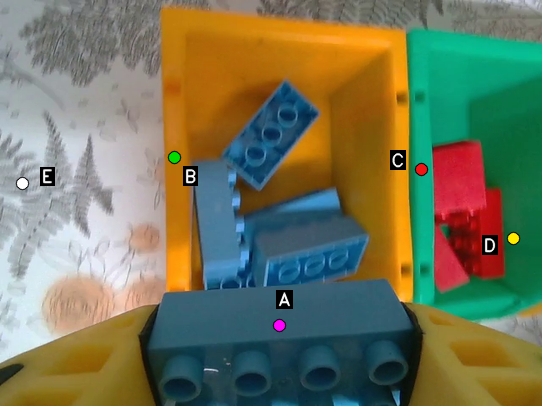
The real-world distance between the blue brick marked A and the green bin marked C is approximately 12.6 cm.
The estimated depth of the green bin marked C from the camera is 16.8 cm.
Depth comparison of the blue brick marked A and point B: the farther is point B.
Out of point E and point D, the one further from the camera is point D.
